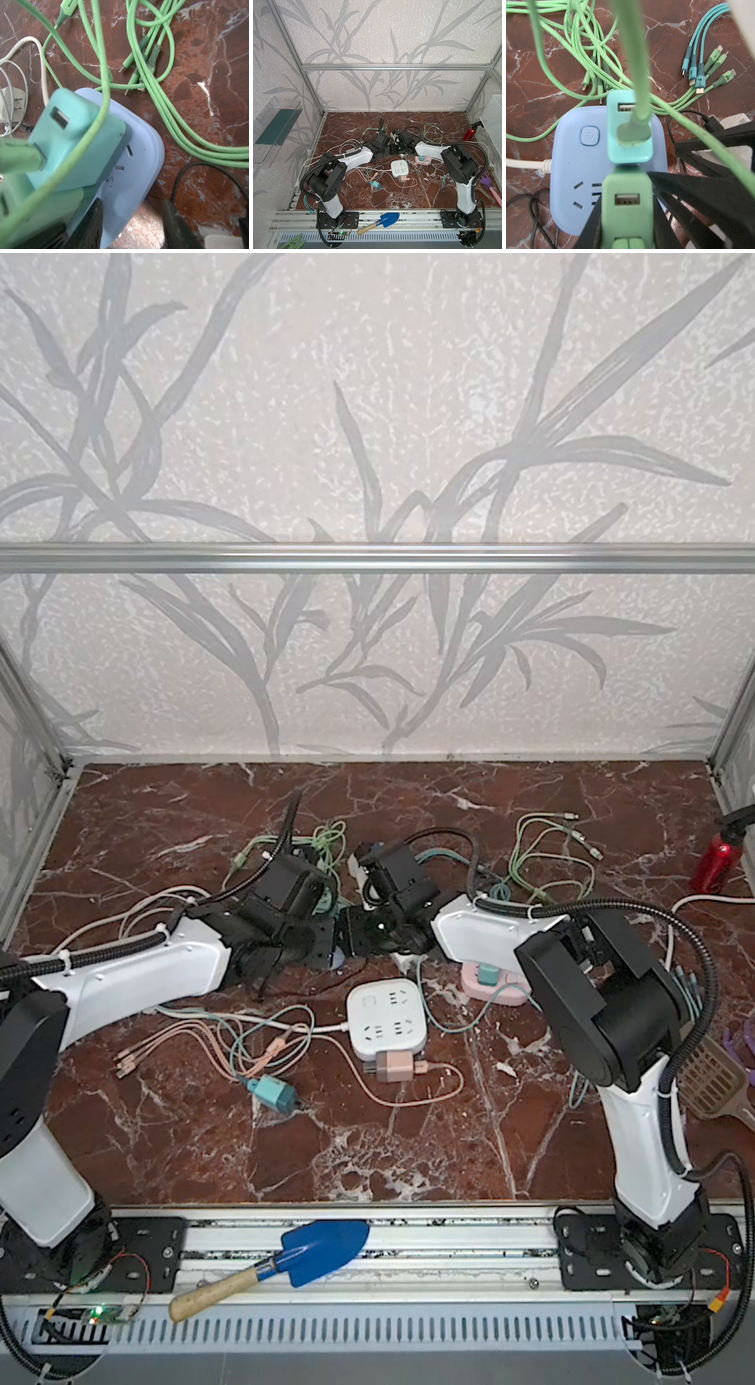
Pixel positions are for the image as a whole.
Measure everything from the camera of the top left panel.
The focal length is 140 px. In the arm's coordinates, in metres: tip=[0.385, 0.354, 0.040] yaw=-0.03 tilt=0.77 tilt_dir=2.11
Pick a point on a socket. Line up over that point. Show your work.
Socket: pixel (131, 172)
Where the gripper would land: (129, 205)
Gap right in the picture ≈ 0.003 m
Gap up in the picture ≈ 0.020 m
Picture right, in the arm's axes = (cos(yaw), sin(yaw)) = (cos(-0.03), sin(-0.03)) = (1.000, -0.030)
Picture up, in the arm's axes = (-sin(yaw), cos(yaw)) = (0.030, 1.000)
Move = gap right × picture right + gap up × picture up = 0.003 × (1.000, -0.030) + 0.020 × (0.030, 1.000) = (0.004, 0.020) m
Target = tip + move = (0.385, 0.354) + (0.004, 0.020) = (0.389, 0.374) m
Distance to move = √(0.004² + 0.020²) = 0.02040 m
Lined up already (within 0.02 m)? 0.02040 ≥ 0.02, so no
